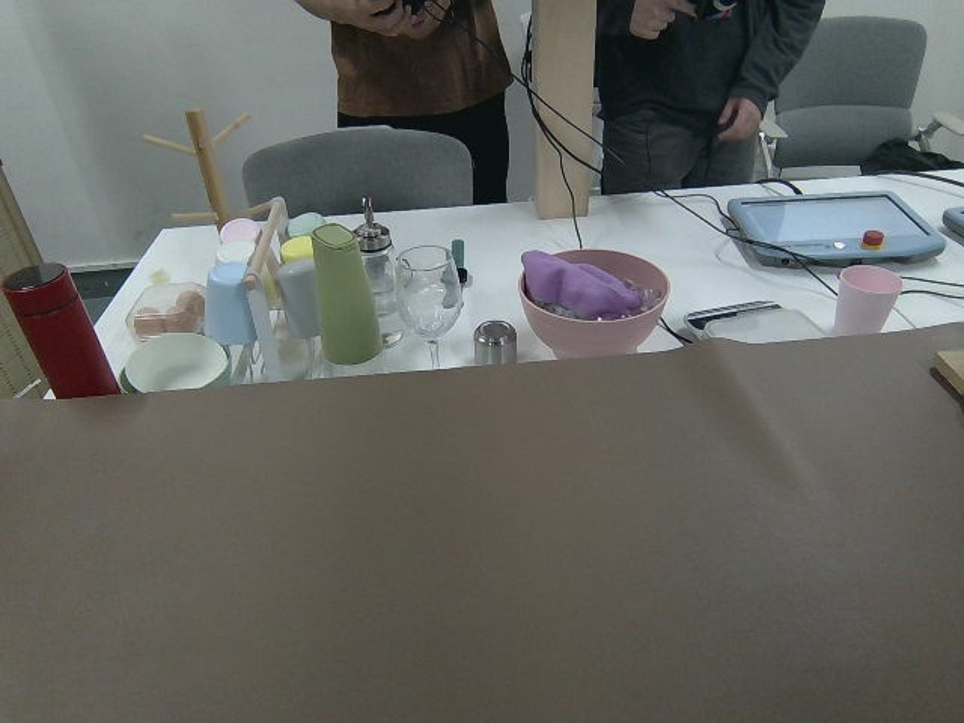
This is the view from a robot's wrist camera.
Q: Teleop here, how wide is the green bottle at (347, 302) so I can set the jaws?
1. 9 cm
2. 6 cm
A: 2
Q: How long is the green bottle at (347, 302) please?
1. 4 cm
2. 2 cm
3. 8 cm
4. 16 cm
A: 4
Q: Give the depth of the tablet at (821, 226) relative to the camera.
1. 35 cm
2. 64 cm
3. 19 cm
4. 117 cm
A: 4
